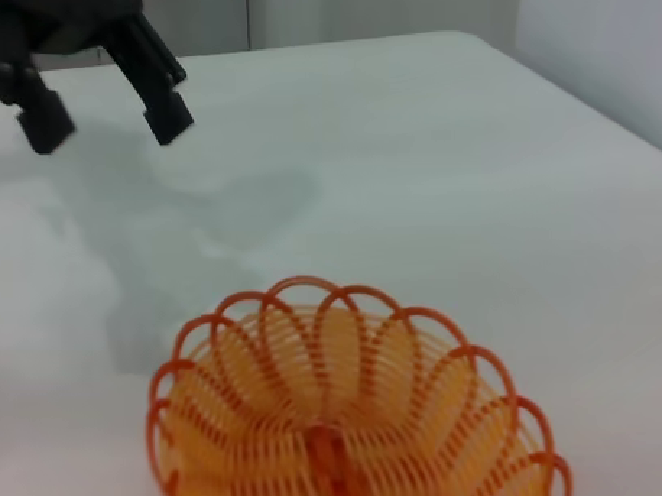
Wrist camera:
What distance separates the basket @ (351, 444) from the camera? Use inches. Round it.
Roughly 14 inches.
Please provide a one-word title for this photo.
Basket
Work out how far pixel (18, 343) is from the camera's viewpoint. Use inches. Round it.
Roughly 17 inches.
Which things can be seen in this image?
The image shows an orange woven basket with a reddish object inside it, a pale surface, and the dark fingers of a gripper.
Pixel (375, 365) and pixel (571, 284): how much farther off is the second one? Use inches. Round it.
Roughly 5 inches.
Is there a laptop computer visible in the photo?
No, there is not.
